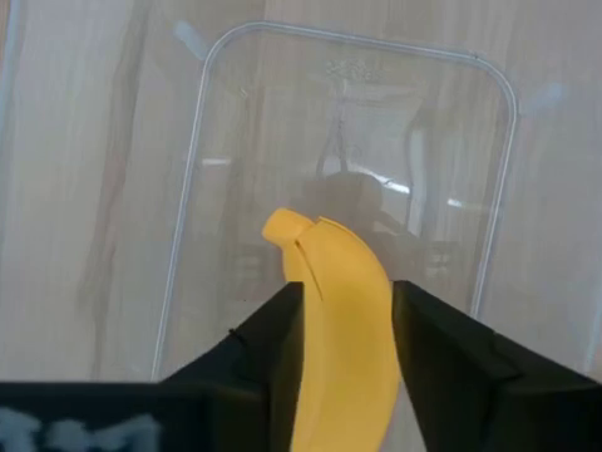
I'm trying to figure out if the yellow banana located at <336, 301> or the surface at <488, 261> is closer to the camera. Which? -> The yellow banana located at <336, 301>
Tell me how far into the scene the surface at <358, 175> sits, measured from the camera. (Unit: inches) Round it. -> About 6 inches
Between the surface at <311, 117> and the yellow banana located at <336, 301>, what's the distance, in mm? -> About 73 millimetres
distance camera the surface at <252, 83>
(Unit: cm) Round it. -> About 16 centimetres
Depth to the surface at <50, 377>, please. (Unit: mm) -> About 167 millimetres
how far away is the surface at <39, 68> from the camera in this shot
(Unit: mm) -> About 163 millimetres
